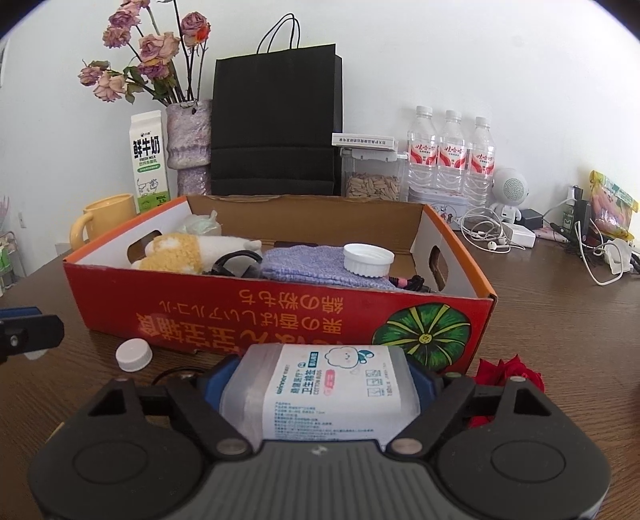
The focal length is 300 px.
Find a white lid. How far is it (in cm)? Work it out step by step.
Location: (367, 260)
Edge pixels: (344, 257), (391, 264)
Size in pixels = √((391 − 344)² + (264 − 257)²) = 48 px
Physical size ≈ 3.7 cm
Depth = focal length × physical size ÷ size in pixels = 300 × 3.7 ÷ 48 = 23.1 cm
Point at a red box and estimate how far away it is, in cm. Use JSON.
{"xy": [200, 312], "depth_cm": 17.8}
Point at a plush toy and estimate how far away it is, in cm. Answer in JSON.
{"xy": [180, 252], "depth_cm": 24.4}
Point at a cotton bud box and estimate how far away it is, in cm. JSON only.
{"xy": [331, 384], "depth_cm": 11.1}
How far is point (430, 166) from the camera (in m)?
0.522
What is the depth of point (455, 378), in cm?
9.2
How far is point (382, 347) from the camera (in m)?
0.135
